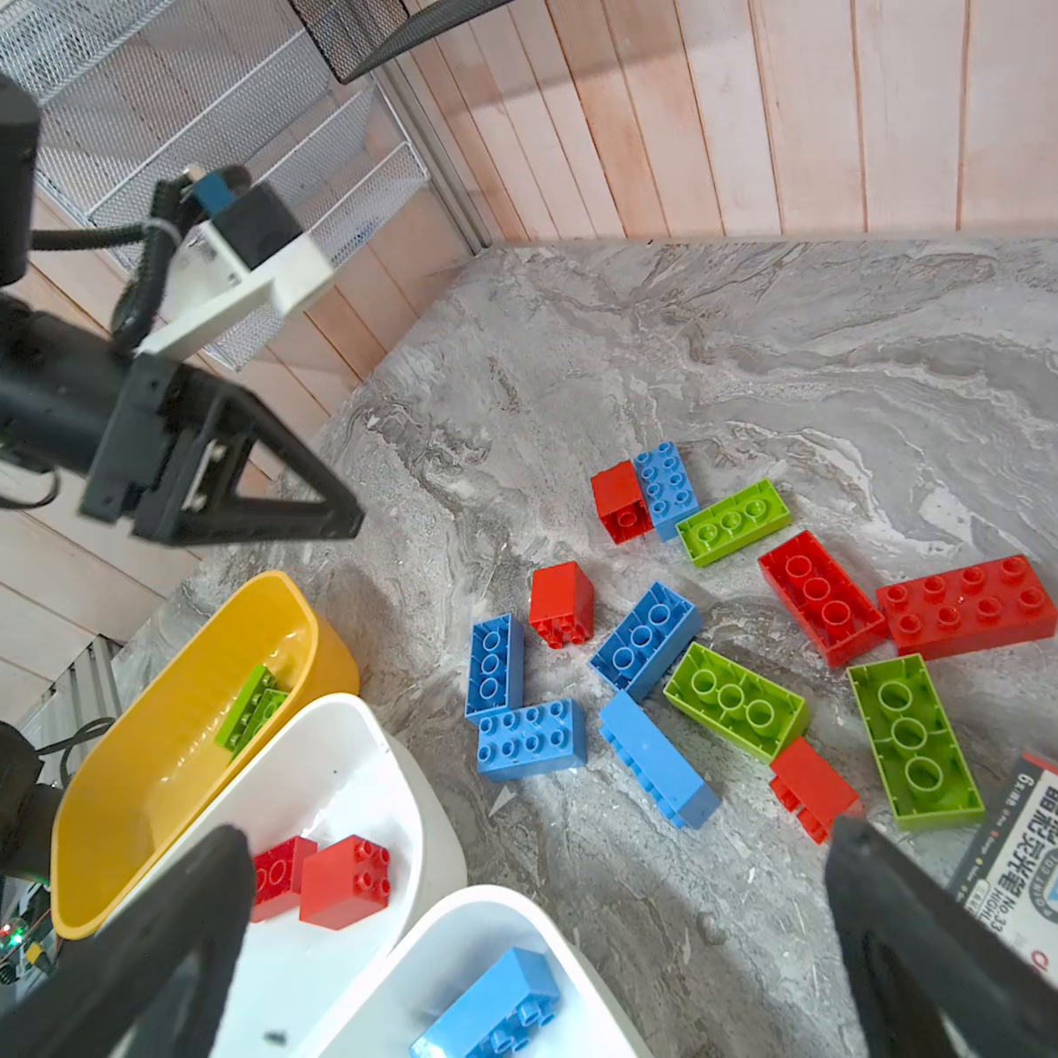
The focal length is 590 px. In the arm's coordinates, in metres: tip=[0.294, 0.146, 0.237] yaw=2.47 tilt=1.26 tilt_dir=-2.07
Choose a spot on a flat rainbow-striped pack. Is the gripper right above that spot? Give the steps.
Flat rainbow-striped pack: at (1047, 853)
Spot straight below the gripper: (788, 1006)
Offset right in the image ≈ 0.106 m
Offset up in the image ≈ 0.035 m
Image right, in the arm's axes = (cos(yaw), sin(yaw)) = (cos(2.47), sin(2.47)) = (-0.783, 0.622)
Image up, in the arm's axes = (-sin(yaw), cos(yaw)) = (-0.622, -0.783)
Move = offset right × image right + offset up × image up = 0.106 × (-0.783, 0.622) + 0.035 × (-0.622, -0.783) = (-0.105, 0.039) m
Target = tip + move = (0.294, 0.146) + (-0.105, 0.039) = (0.189, 0.185) m
Length of the move = √((-0.105)² + 0.039²) = 0.112 m
Lined up (within 0.02 m)? 0.112 ≥ 0.02, so no
